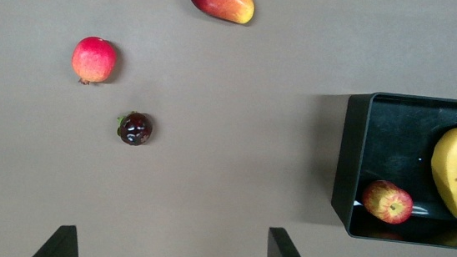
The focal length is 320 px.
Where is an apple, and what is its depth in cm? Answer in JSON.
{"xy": [389, 201], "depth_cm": 55.3}
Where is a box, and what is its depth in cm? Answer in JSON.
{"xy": [344, 168], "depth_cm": 57.7}
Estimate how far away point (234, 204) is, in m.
0.640
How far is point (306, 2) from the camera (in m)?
0.577
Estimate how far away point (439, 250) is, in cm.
63.2
